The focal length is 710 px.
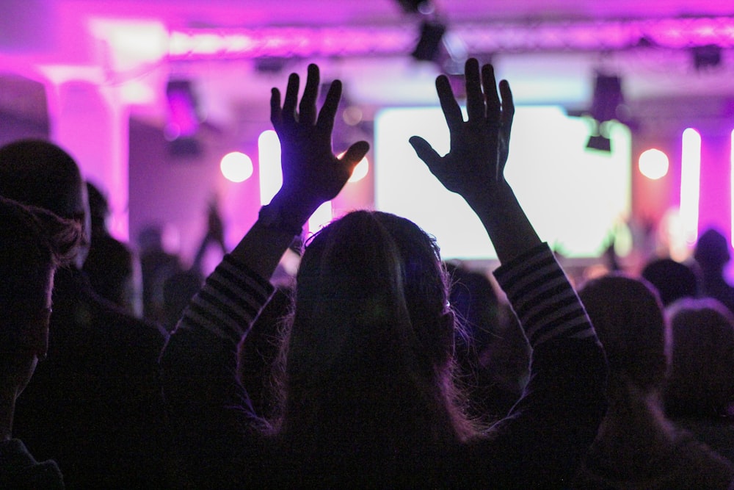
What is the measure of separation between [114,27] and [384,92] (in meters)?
4.05

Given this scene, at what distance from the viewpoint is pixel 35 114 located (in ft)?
19.6

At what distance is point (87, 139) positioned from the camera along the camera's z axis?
6320 mm

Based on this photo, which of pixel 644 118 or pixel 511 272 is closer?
pixel 511 272

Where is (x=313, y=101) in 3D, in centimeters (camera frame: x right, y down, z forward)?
(-7, -19, 93)

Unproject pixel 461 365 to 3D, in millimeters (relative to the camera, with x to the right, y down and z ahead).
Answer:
(171, 218, 1286)

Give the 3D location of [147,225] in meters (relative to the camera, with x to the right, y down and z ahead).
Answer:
(-2.74, -0.24, 8.84)

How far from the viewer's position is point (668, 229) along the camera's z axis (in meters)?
9.39

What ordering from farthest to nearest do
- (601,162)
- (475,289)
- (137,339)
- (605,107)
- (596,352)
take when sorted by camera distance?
(601,162)
(605,107)
(475,289)
(137,339)
(596,352)

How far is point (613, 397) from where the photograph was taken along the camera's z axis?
1.39 m

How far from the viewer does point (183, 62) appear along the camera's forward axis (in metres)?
6.59

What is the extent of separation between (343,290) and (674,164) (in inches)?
398

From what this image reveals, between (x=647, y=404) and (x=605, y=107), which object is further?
(x=605, y=107)

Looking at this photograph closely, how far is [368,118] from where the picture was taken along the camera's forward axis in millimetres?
10031

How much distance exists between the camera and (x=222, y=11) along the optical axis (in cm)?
634

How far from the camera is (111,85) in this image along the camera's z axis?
639cm

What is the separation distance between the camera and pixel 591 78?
329 inches

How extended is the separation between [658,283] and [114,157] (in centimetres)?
527

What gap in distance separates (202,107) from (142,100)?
1.32 meters

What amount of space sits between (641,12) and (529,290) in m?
6.41

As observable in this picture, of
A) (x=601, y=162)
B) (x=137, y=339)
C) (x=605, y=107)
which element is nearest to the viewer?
(x=137, y=339)

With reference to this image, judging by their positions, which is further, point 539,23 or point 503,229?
point 539,23

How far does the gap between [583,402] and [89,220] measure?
1.11 metres
